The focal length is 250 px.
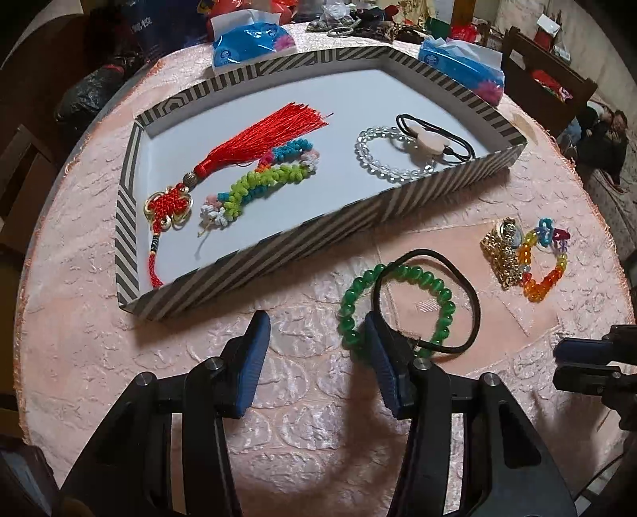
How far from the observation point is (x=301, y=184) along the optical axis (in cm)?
16.4

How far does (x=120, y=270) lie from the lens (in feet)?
0.347

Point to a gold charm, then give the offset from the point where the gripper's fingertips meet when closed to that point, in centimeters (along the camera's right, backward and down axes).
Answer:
(503, 254), offset (13.0, -0.2, -3.9)

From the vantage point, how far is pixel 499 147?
0.173 meters

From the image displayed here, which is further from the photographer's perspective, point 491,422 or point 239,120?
point 239,120

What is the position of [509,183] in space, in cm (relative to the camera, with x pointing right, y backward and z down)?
(18.0, -16.6, -7.1)

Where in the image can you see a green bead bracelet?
(399, 274)

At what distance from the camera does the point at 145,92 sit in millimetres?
297

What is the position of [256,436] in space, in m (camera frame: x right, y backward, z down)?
(-0.030, -0.101, 0.091)

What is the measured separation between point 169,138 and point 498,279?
0.321 meters

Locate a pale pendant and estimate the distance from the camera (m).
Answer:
(433, 138), 0.165 m

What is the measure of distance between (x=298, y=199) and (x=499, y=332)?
0.516 feet

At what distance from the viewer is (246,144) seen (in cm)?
17.7

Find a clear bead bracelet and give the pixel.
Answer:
[382,162]

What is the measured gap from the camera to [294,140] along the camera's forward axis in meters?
0.171

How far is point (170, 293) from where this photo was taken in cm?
10.5

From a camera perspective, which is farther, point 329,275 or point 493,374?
point 329,275

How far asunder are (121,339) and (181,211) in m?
0.102

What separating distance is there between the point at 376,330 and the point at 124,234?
0.512ft

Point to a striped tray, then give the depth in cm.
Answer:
[278,246], 11.4 cm

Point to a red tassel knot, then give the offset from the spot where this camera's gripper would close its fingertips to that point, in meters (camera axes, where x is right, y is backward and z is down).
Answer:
(254, 138), offset (-0.049, -0.050, -0.135)

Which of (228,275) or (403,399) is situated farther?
(228,275)

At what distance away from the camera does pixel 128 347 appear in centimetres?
12.1
